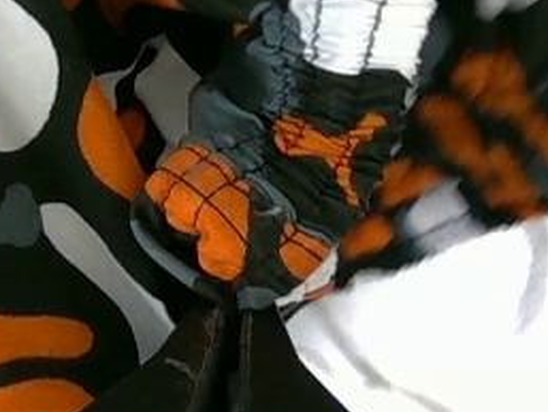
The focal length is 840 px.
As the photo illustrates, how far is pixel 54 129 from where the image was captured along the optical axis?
0.501ft

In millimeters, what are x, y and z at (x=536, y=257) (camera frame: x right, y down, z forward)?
(74, 14, 237)

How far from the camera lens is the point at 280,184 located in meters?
0.137

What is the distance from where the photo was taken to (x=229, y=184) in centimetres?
13.6

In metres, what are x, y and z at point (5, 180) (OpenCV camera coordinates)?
(-0.049, -0.005, 0.153)

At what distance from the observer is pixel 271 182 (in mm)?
137

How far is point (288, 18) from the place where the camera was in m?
0.135

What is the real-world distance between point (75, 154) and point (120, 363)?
0.138 feet

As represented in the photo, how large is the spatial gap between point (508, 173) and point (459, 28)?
3.3 centimetres

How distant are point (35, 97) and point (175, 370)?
0.071 m

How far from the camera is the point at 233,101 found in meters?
0.140

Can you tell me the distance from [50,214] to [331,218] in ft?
0.179

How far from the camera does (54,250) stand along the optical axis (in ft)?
0.517

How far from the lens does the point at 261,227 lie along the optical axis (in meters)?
0.136

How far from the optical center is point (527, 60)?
169mm

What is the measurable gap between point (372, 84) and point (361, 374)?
0.539 feet

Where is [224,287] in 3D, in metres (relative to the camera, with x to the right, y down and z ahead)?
(-0.008, 0.013, 0.139)
